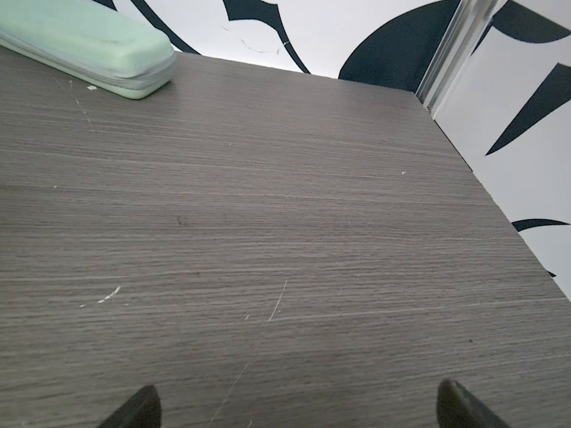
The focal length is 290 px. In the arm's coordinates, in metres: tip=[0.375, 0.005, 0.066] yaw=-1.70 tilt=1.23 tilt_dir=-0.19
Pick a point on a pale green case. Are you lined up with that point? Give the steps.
Pale green case: at (77, 35)
Where the gripper would land, going straight down: (282, 427)
Error right in the image ~ -0.188 m
Error up in the image ~ 0.247 m
Image right, in the arm's axes = (cos(yaw), sin(yaw)) = (cos(-1.70), sin(-1.70)) = (-0.129, -0.992)
Image up, in the arm's axes = (-sin(yaw), cos(yaw)) = (0.992, -0.129)
Move = error right * image right + error up * image up = -0.188 * (-0.129, -0.992) + 0.247 * (0.992, -0.129) = (0.269, 0.155) m
Goal = tip + move = (0.375, 0.005) + (0.269, 0.155) = (0.644, 0.160) m
Length of the move = sqrt(0.269**2 + 0.155**2) = 0.310 m
Lined up (within 0.02 m)? 0.310 >= 0.02, so no
